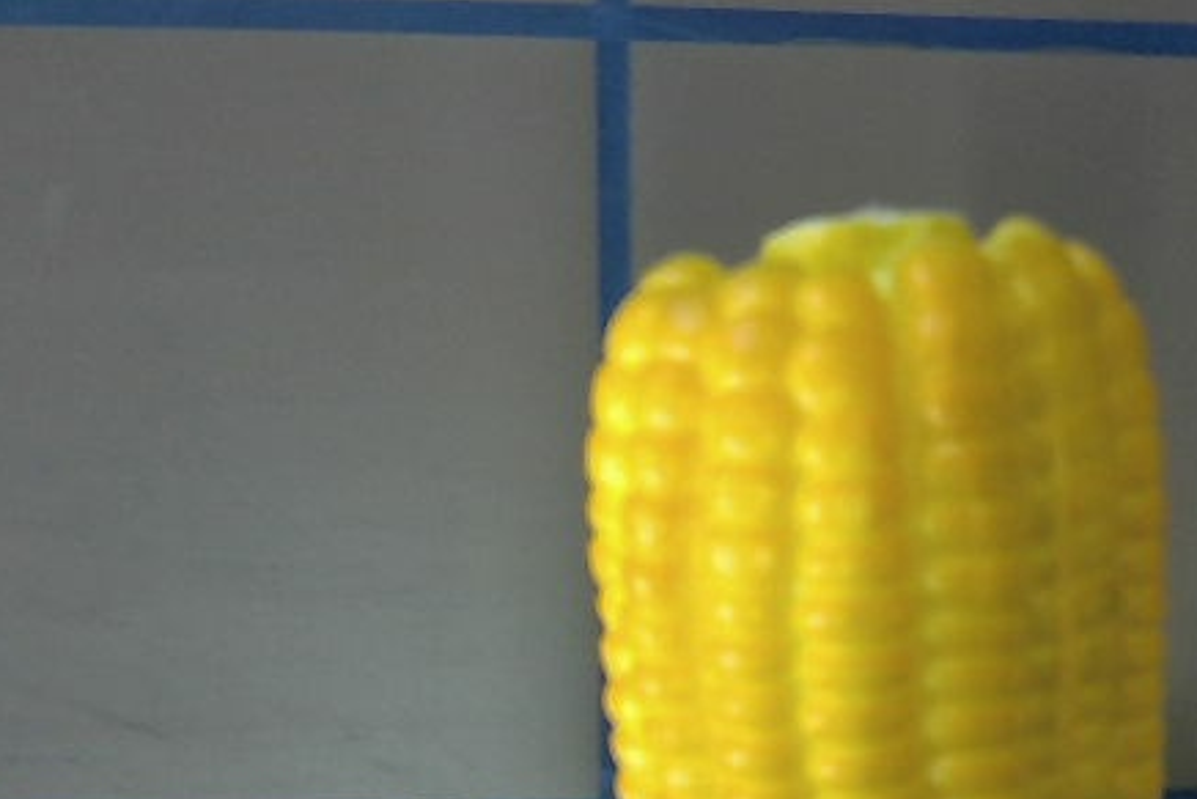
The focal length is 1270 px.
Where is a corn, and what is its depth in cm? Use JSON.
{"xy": [877, 446], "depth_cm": 9.1}
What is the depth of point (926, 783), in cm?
9.7
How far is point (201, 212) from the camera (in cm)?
36.7
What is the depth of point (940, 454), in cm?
9.2
